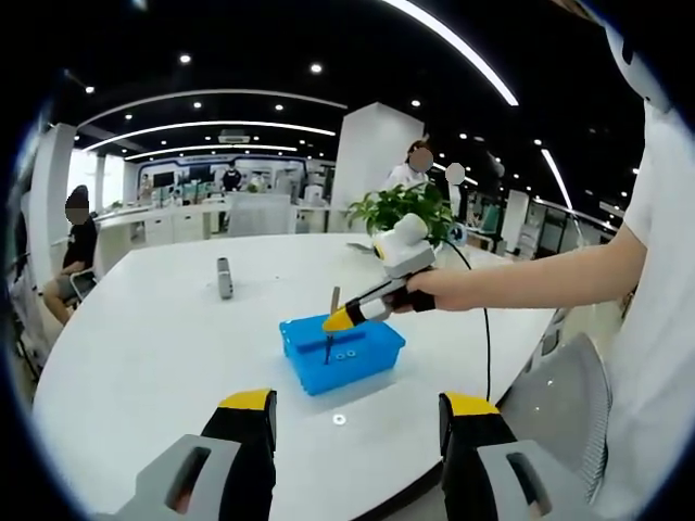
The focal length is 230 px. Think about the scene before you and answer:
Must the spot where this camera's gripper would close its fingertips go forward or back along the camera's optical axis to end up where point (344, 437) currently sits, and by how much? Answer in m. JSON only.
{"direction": "forward", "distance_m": 0.111}

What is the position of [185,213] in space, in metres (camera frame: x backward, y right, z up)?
(-1.828, -1.852, 0.722)

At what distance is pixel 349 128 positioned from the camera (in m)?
3.08

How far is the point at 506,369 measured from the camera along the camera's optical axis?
362mm

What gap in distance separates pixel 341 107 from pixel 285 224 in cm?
280.2

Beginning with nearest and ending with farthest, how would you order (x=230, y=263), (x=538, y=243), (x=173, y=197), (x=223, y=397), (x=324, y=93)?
(x=223, y=397) < (x=230, y=263) < (x=324, y=93) < (x=173, y=197) < (x=538, y=243)

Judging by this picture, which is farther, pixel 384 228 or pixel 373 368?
pixel 384 228

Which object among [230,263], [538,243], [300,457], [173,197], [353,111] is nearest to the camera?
[300,457]

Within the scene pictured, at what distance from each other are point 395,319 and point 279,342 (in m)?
0.26

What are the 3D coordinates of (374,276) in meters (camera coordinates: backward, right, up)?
(-0.748, 0.046, 0.016)

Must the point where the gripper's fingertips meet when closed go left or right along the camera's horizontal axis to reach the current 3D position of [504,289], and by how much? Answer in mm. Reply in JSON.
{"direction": "right", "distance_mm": 172}

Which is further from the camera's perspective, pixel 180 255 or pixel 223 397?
pixel 180 255

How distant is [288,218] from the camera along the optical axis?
1672 mm

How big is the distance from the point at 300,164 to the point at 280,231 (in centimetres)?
389.3

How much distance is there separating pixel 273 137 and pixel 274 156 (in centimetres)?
50.3

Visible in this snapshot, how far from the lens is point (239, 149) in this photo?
407.3 cm

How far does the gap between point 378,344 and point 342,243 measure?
2.528ft

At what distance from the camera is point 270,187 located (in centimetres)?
463.7

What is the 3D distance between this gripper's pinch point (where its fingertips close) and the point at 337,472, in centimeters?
16.2

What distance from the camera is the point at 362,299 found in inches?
12.47

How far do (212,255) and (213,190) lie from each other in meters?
4.69

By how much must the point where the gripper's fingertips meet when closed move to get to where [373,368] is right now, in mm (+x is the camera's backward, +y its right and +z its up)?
(-213, 16, -73)

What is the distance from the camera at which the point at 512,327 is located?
52.7 cm

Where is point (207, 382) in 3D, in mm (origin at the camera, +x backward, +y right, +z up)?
(-254, -220, -146)

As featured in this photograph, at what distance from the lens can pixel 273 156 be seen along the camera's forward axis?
4437mm

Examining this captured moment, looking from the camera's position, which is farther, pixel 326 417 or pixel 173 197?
pixel 173 197

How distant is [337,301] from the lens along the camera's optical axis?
12.94 inches
